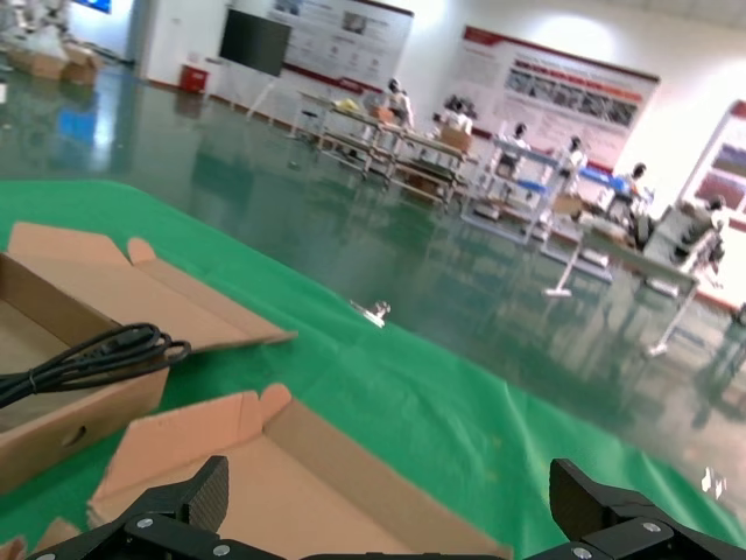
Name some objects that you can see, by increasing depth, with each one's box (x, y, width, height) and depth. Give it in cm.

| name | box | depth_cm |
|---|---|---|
| coiled black cable | [0, 323, 191, 87] | 38.0 |
| open cardboard box | [89, 385, 422, 174] | 38.7 |
| open cardboard box | [0, 223, 294, 271] | 46.1 |
| silver metal clip | [350, 301, 40, 27] | 75.2 |
| white humanoid robot | [553, 136, 36, 59] | 403.5 |
| wall poster board | [444, 27, 216, 145] | 466.9 |
| white humanoid robot | [484, 123, 46, 73] | 482.4 |
| white humanoid robot | [436, 97, 37, 41] | 490.4 |
| white humanoid robot | [387, 78, 27, 52] | 514.8 |
| open cardboard box | [62, 43, 42, 42] | 559.4 |
| wall poster board | [268, 0, 146, 93] | 572.4 |
| black flat screen | [219, 9, 72, 68] | 617.2 |
| red box | [180, 65, 29, 29] | 650.5 |

